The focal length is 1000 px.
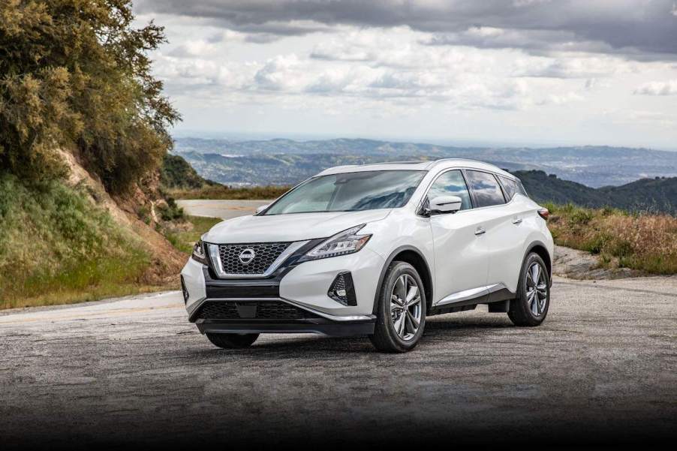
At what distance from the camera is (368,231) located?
8844 millimetres

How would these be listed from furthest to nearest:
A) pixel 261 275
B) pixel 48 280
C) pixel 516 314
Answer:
pixel 48 280 > pixel 516 314 > pixel 261 275

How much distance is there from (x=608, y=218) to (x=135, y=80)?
52.2 ft

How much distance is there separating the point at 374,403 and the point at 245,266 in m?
2.22

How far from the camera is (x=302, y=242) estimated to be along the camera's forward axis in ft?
28.5

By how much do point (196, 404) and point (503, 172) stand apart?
19.6 ft

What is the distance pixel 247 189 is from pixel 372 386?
71.2 metres

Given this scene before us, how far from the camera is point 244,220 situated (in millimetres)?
9586

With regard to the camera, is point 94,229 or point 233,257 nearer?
point 233,257

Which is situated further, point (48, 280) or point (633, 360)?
point (48, 280)

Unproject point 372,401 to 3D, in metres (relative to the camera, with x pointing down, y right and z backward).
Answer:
(1.26, 0.24, -7.18)

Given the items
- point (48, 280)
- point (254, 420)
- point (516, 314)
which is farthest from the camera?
point (48, 280)

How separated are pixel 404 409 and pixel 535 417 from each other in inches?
35.0

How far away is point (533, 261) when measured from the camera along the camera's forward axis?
11641mm

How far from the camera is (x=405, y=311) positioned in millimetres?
9188

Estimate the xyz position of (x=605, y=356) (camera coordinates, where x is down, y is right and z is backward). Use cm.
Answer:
(118, 241, -905)

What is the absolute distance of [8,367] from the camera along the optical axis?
9.48 metres

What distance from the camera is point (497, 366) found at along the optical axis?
27.9ft

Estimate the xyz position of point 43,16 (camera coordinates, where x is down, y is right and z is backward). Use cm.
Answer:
(-514, -726, -2473)

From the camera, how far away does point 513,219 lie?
449 inches

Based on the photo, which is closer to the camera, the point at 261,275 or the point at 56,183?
the point at 261,275

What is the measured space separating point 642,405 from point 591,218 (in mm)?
25122

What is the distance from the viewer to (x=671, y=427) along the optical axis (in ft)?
20.7
